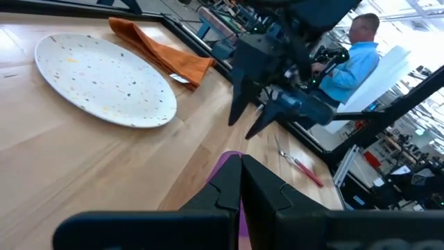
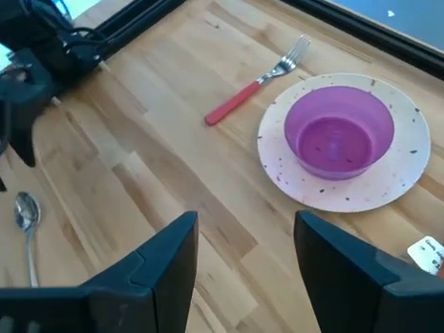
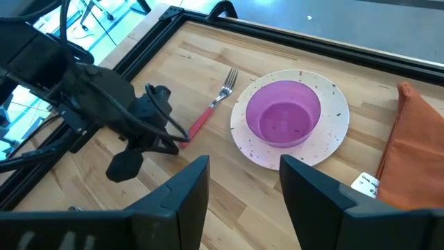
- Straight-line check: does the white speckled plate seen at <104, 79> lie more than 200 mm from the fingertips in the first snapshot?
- yes
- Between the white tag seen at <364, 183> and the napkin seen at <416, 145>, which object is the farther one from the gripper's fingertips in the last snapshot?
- the napkin
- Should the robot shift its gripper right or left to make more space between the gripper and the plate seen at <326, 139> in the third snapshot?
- left
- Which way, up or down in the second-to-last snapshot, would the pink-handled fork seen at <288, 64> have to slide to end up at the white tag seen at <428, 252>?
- down
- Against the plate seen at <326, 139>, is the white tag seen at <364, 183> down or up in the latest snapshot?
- down
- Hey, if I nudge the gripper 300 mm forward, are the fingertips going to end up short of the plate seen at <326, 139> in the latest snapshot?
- no
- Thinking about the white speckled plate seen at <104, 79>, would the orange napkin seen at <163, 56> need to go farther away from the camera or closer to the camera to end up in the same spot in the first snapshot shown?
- closer
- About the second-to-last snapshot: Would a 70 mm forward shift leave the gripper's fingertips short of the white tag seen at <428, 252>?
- yes
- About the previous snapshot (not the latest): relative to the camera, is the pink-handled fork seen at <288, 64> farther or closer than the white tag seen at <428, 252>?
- farther
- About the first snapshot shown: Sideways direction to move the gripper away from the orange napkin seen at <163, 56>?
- right
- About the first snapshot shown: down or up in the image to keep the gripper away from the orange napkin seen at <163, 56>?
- down
